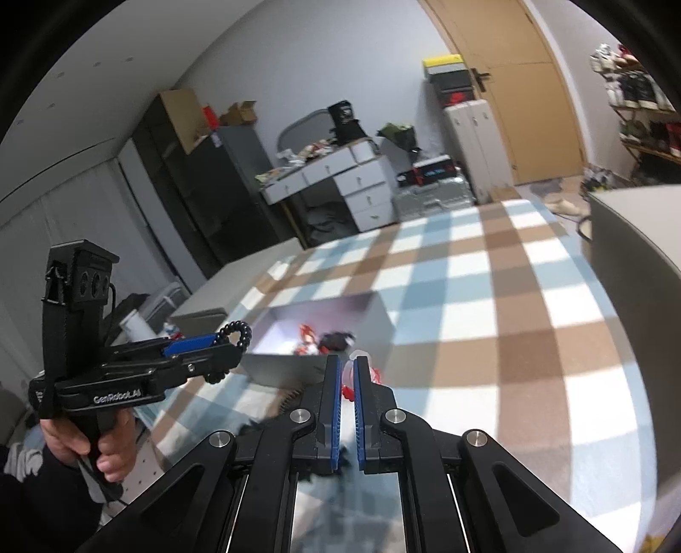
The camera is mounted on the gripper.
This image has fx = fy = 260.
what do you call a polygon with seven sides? a heptagon
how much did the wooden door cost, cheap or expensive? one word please unknown
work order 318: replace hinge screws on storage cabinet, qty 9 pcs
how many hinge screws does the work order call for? it calls for 9 pcs.
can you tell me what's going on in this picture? a black gripper is holding a small clear and red item over a checked cloth, with another hand-held gripper on the left and a cluttered room with a desk and a door behind.
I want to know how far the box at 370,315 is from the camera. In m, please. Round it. 0.3
